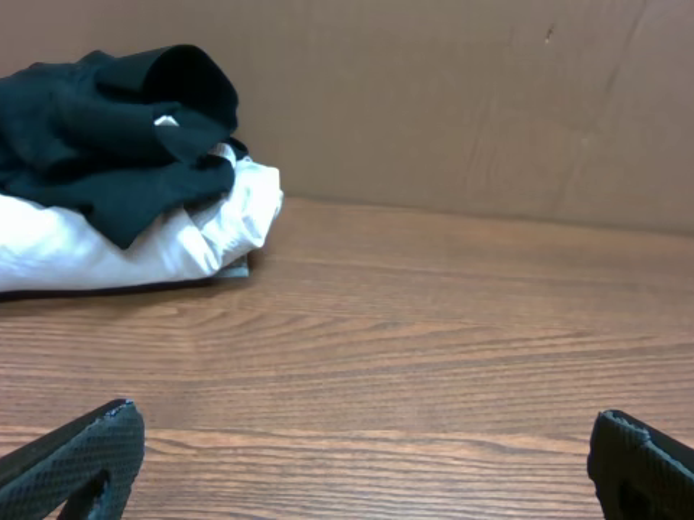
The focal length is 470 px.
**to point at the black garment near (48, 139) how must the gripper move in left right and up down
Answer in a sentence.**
Pointing the fingers straight at the black garment calls for a shift of 232 millimeters to the left and 4 millimeters up.

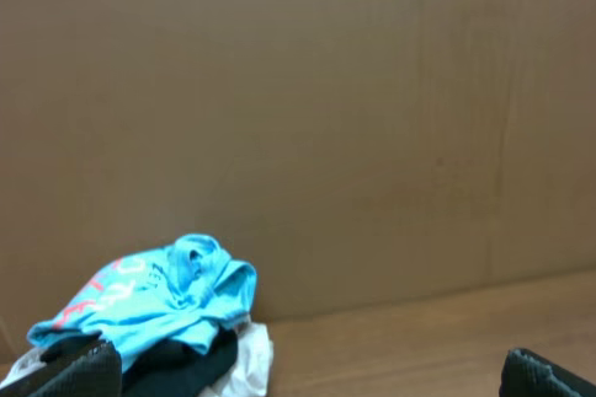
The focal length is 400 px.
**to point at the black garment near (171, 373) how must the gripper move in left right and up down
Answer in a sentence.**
Pointing the fingers straight at the black garment near (171, 373) calls for a shift of 149 millimeters to the left and 254 millimeters down.

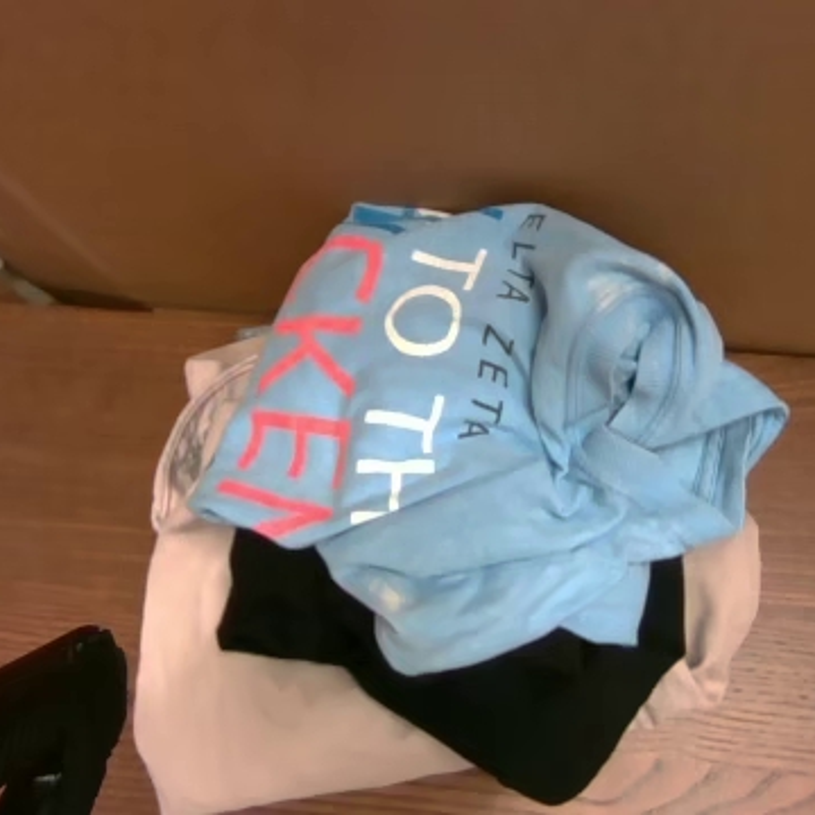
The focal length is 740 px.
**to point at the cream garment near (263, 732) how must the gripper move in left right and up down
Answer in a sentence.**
Pointing the fingers straight at the cream garment near (263, 732) calls for a shift of 102 millimeters to the left and 217 millimeters down.

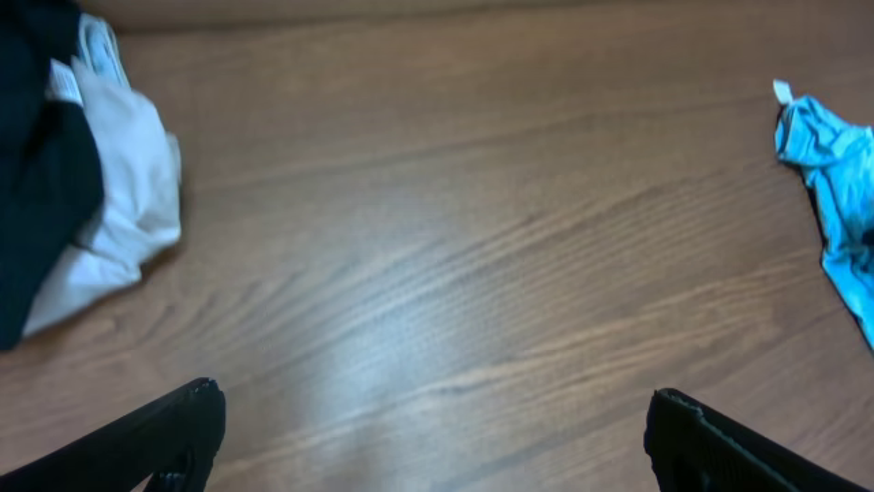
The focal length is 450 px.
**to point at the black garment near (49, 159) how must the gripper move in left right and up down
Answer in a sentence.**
Pointing the fingers straight at the black garment near (49, 159) calls for a shift of 232 millimeters to the left and 4 millimeters up.

